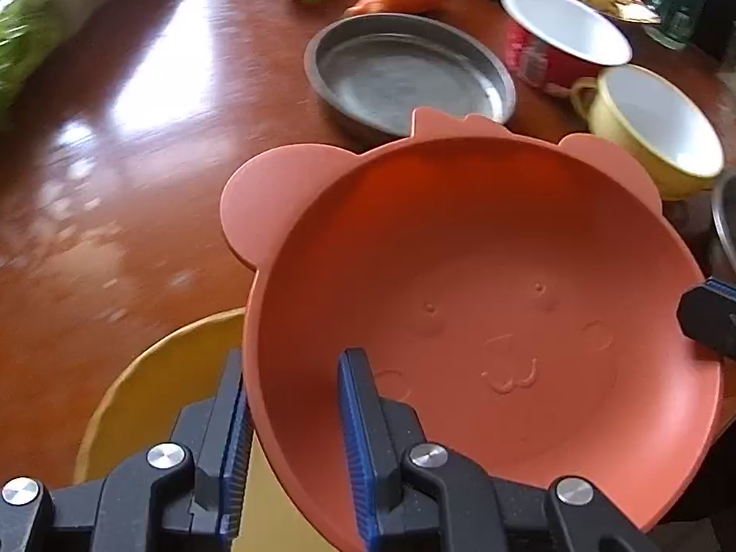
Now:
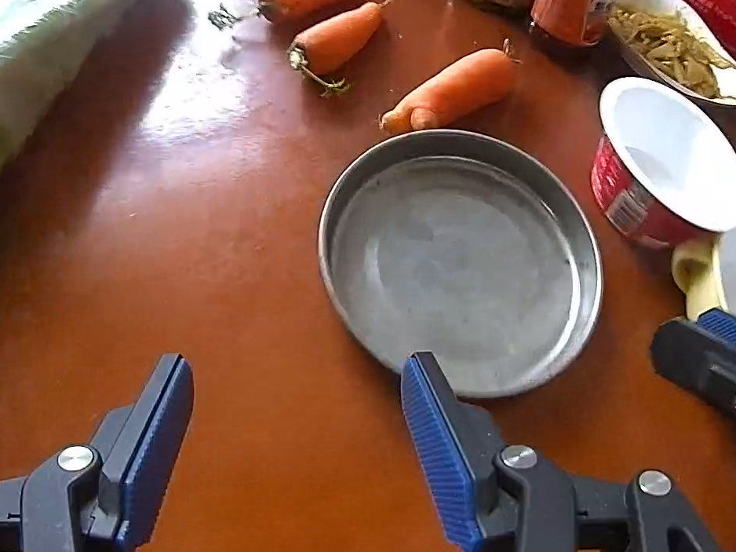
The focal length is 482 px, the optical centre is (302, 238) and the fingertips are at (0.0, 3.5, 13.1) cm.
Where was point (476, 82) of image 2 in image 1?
out of view
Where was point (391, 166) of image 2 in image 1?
[355, 38]
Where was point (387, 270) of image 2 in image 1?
[357, 94]
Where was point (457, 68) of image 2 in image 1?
out of view
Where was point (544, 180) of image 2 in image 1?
[468, 45]
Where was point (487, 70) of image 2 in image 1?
out of view
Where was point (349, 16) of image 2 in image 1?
out of view
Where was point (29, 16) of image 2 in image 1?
out of view
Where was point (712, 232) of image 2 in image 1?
[596, 65]
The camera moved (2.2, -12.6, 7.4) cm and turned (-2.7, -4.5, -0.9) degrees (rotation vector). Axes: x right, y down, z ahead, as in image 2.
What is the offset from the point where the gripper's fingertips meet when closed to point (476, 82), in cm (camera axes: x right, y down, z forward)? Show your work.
In image 1: out of view, so can't triangulate
Depth by eye ≈ 26.0 cm
Right of the camera ≈ 10.3 cm
Down from the camera ≈ -9.2 cm
Offset = (right, down, depth) − fingertips = (10.3, -9.2, 26.0) − (0.0, 3.5, 13.1) = (10.3, -12.7, 12.9) cm
Would the fingertips close on that exact spot? no
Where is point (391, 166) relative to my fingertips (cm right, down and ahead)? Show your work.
In image 1: (355, 38)
Lens distortion: too large to triangulate
Depth by eye ≈ 24.5 cm
Right of the camera = (x − centre x) × depth / focal length = (391 − 302) × 24.5 / 482 = 4.5 cm
Down from the camera = (y − centre y) × depth / focal length = (166 − 238) × 24.5 / 482 = -3.7 cm
Offset = (right, down, depth) − fingertips = (4.5, -3.7, 24.5) − (0.0, 3.5, 13.1) = (4.5, -7.2, 11.4) cm
Would the fingertips close on that exact spot? no
